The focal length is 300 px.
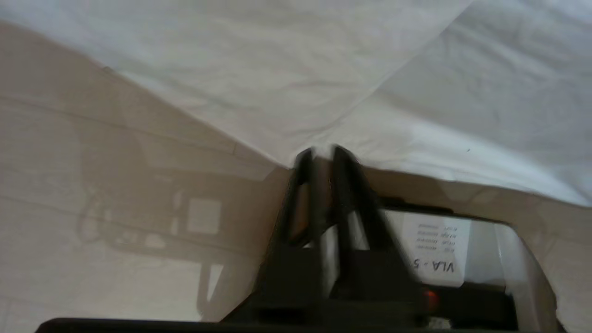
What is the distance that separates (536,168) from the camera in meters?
0.34

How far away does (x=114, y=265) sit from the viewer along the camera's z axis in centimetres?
65.2

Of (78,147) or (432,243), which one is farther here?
(78,147)

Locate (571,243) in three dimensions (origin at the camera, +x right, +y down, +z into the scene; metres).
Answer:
(0.639, 0.168, 0.697)

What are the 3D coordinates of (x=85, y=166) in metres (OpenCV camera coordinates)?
(-0.437, -0.011, 0.621)

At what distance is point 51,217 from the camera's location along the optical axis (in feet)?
2.04

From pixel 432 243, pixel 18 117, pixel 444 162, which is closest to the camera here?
pixel 444 162

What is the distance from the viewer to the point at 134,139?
0.62m

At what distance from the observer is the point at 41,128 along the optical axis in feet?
1.99

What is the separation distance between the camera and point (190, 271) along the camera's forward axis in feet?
2.15

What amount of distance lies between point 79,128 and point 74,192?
0.13 meters

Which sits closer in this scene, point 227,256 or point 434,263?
point 434,263

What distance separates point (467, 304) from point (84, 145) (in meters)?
0.75

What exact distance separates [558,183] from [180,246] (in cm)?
64.9

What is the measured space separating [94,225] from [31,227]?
126 millimetres

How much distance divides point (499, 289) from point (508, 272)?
0.096 feet

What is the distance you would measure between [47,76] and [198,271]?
504 millimetres

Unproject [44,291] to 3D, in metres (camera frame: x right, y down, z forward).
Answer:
(-0.546, 0.260, 0.650)

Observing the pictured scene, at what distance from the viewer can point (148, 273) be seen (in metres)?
0.66

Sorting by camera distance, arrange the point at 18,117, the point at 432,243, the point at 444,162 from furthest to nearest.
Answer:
the point at 18,117 > the point at 432,243 > the point at 444,162

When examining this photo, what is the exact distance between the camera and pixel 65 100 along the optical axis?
0.60m

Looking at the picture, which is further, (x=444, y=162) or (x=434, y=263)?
(x=434, y=263)

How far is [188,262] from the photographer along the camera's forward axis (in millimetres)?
652
